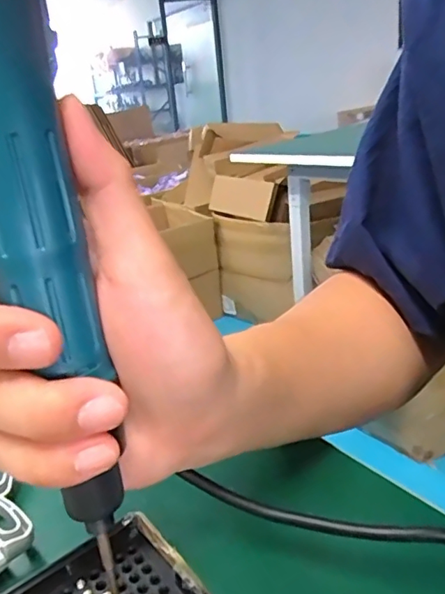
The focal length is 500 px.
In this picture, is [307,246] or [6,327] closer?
[6,327]

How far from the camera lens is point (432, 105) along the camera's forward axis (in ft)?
0.878

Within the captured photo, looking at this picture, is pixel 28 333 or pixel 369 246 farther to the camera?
pixel 369 246

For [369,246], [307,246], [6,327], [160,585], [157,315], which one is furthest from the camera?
[307,246]

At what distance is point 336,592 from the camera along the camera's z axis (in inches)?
8.52

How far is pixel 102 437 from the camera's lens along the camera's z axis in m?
0.151

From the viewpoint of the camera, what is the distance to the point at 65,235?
0.147 m

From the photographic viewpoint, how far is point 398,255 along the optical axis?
12.37 inches

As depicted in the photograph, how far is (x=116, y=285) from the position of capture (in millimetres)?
158

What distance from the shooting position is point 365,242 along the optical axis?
326 millimetres

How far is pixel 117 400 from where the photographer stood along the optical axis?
5.86 inches

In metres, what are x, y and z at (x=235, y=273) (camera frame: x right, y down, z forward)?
(0.035, -0.092, 1.834)

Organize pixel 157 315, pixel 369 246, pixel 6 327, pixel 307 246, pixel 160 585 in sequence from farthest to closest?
pixel 307 246 → pixel 369 246 → pixel 160 585 → pixel 157 315 → pixel 6 327

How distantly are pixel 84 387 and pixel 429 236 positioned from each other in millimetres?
223

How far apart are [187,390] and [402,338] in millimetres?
191

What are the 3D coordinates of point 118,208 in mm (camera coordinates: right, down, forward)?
(-34, -29, 157)

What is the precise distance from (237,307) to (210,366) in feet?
5.591

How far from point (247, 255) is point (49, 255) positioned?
164.9cm

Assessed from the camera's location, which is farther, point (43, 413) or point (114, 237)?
point (114, 237)

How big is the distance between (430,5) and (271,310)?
158.2cm

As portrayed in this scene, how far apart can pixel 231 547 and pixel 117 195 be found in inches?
6.59

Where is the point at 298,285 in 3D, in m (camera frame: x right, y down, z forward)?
(0.190, -0.037, 1.374)

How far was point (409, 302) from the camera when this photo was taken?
31.8 cm
